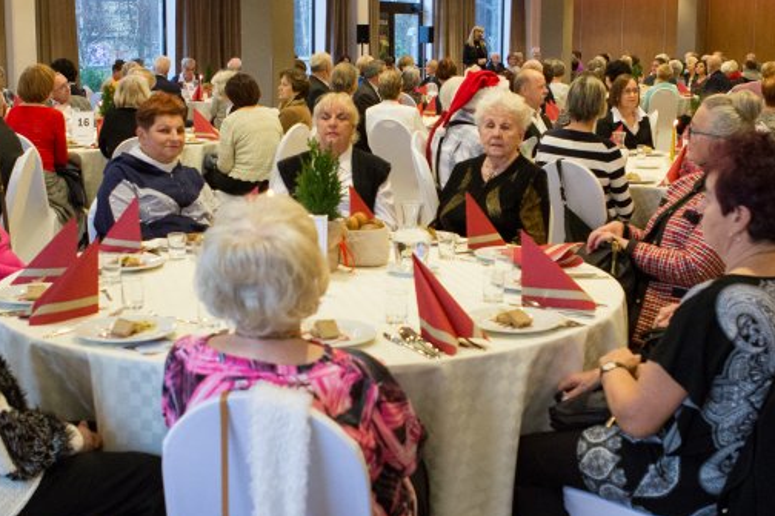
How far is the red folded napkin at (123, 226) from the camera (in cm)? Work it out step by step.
Edges: (139, 200), (103, 251)
Actual size ≈ 19.6 cm
Size in pixels = √((139 - 103)² + (251 - 200)²) = 62 px
Focal length ≈ 1150 px
Distance from the camera = focal length × actual size / size in pixels = 1150 × 19.6 / 62 = 363.5 cm
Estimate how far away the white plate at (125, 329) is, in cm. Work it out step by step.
Edges: (76, 330), (175, 329)
Actual size ≈ 23.3 cm
Size in pixels = √((175 - 76)² + (330 - 329)²) = 99 px
Distance from the camera = focal length × actual size / size in pixels = 1150 × 23.3 / 99 = 270.7 cm
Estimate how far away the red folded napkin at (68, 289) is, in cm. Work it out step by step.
Edges: (99, 251), (29, 323)
Actual size ≈ 25.0 cm
Size in pixels = √((99 - 29)² + (323 - 251)²) = 100 px
Distance from the camera = focal length × actual size / size in pixels = 1150 × 25.0 / 100 = 287.5 cm
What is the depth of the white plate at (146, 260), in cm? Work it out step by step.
Edges: (120, 264), (166, 254)
Actual size ≈ 14.8 cm
Size in pixels = √((166 - 120)² + (264 - 254)²) = 47 px
Distance from the camera = focal length × actual size / size in pixels = 1150 × 14.8 / 47 = 362.1 cm
